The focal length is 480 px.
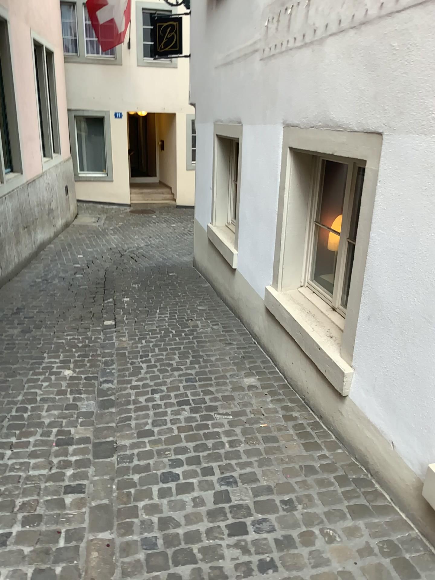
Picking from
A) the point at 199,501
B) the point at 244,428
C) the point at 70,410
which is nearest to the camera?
the point at 199,501

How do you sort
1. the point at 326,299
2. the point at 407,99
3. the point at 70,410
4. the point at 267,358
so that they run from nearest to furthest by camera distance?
the point at 407,99
the point at 70,410
the point at 326,299
the point at 267,358

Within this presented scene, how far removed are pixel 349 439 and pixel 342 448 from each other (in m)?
0.07

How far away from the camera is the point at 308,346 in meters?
2.98

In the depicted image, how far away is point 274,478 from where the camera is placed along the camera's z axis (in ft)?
7.52

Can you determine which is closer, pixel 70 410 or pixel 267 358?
pixel 70 410

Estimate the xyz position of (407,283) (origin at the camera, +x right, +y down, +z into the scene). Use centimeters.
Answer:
(79, 0, 198)

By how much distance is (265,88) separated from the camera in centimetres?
363

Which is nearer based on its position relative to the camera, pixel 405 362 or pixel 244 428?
pixel 405 362

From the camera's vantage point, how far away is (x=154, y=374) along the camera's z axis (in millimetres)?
3463

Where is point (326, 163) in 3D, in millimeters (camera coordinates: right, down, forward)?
(772, -848, 3383)

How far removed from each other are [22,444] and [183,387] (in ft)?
3.51

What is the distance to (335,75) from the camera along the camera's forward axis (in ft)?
8.24

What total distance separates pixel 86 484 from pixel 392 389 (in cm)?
148

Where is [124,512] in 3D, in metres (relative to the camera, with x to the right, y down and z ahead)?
(-0.40, 1.00, 2.10)

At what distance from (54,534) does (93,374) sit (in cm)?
154

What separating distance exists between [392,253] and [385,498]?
1087 millimetres

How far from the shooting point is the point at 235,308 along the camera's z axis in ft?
15.4

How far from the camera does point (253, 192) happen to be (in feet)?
13.2

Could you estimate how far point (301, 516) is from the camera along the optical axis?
2.05 meters

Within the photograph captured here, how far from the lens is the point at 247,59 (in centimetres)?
399

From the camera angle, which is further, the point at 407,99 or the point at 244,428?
the point at 244,428

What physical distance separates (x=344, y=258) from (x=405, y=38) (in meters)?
1.49
